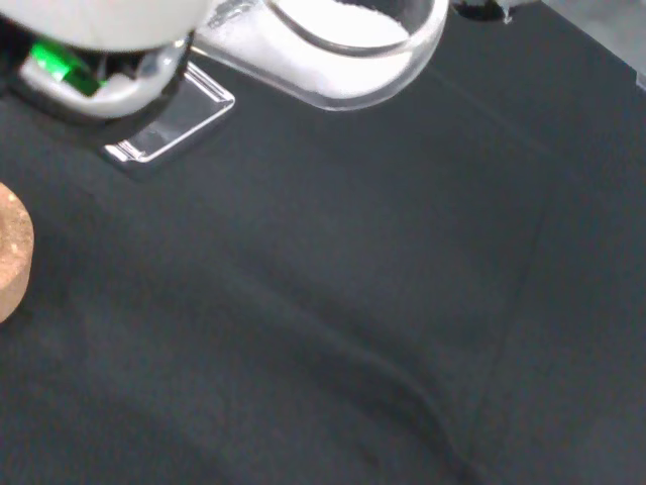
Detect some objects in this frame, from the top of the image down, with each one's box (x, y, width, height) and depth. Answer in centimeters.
1. clear plastic tray: [102, 63, 133, 109], 39.7 cm
2. round cork stopper: [0, 184, 34, 138], 26.0 cm

